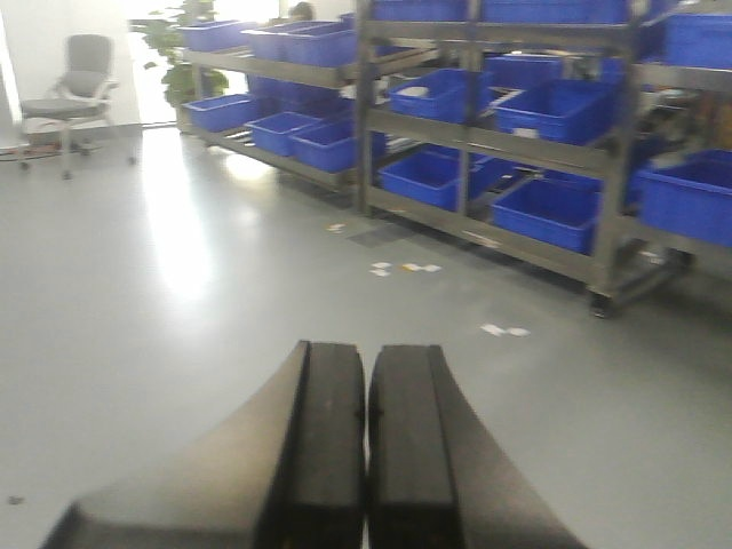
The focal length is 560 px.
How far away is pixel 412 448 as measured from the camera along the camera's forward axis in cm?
8.1

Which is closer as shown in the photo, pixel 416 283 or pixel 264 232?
pixel 416 283

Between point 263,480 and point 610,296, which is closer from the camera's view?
point 263,480

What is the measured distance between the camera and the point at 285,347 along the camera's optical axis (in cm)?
182.9

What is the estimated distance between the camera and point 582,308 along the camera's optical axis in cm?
202.2

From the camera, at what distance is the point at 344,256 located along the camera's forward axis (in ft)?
8.131

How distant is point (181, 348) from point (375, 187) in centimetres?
132.6

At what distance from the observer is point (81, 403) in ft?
5.206

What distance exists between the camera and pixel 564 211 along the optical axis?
2.273 metres

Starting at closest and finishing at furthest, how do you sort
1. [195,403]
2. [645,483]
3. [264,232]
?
1. [645,483]
2. [195,403]
3. [264,232]

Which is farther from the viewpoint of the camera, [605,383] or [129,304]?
[129,304]

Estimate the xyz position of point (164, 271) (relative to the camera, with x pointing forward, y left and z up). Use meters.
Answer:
(2.374, 0.772, -0.088)

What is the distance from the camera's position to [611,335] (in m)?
1.858

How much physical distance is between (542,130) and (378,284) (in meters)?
0.822

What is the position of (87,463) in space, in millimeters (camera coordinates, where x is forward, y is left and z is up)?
(1368, 624, -508)

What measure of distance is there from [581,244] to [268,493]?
210.0 cm

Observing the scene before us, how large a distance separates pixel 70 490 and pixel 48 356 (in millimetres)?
633

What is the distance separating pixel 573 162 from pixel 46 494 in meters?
1.782

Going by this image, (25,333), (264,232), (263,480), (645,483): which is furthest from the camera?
(264,232)

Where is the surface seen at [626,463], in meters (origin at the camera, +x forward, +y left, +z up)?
(1.343, -0.649, -0.501)

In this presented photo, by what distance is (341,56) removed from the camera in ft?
9.184

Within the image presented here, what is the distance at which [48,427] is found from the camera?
1.494m

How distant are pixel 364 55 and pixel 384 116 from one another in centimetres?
28.7
